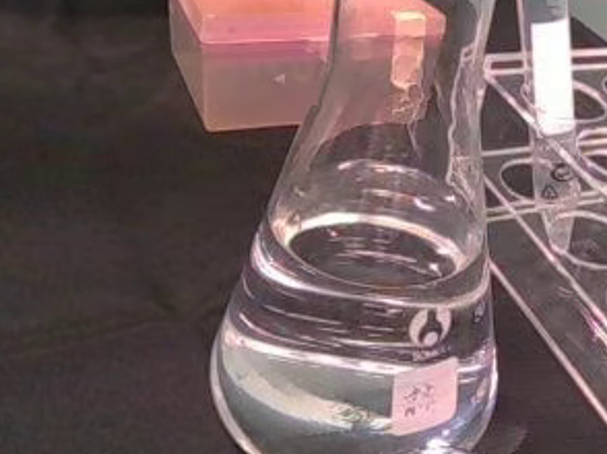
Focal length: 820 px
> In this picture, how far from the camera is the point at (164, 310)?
27.5 cm
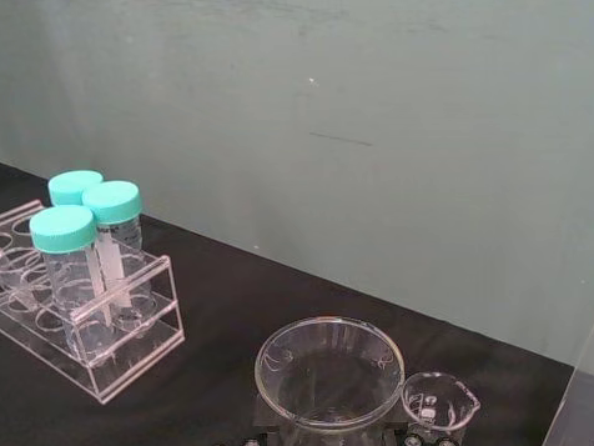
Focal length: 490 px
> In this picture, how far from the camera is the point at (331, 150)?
80.7 cm
